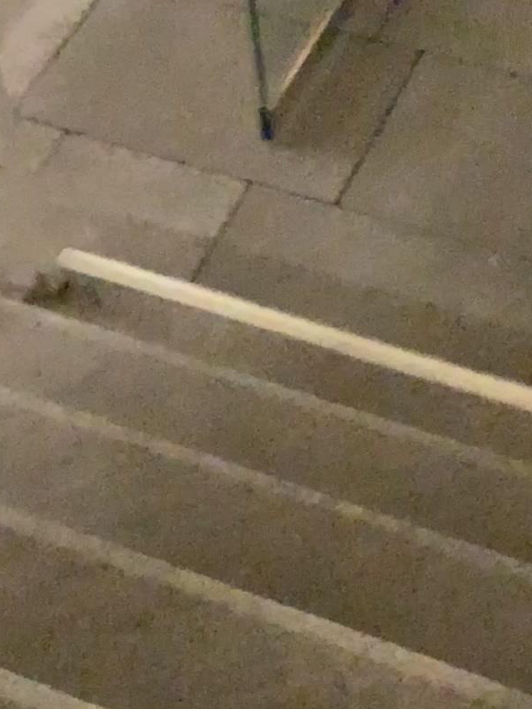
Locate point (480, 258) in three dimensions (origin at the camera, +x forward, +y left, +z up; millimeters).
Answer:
(3233, -484, 215)

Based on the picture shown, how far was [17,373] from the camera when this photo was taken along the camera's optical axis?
270cm

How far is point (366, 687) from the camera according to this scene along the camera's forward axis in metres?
1.94

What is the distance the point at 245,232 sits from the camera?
3316 mm

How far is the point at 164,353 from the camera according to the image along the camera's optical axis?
2.85 m

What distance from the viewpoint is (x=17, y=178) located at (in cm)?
340

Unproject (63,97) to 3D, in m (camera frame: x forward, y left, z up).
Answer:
(3.66, 0.51, 0.64)

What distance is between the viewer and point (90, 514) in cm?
227

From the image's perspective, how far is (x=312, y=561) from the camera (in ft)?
7.30

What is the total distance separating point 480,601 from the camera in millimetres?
2186

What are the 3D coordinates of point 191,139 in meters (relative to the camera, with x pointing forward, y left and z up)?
(3.54, 0.18, 0.53)

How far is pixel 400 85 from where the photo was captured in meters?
3.62
